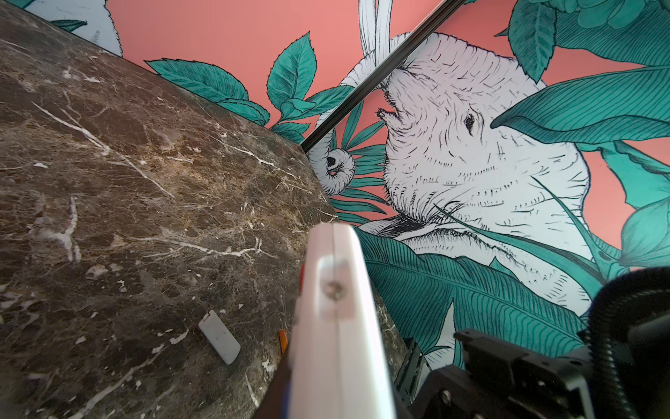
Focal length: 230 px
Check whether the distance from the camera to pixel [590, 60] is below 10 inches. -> No.
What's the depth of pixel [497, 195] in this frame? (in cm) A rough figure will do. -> 63 centimetres from the camera.
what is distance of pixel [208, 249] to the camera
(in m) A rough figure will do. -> About 0.34 metres from the camera.
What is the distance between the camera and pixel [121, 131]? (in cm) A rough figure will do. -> 34 centimetres, roughly.
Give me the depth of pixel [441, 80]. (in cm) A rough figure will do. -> Roughly 73 centimetres from the viewpoint.
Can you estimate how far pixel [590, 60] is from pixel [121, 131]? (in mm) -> Estimated: 974 millimetres.
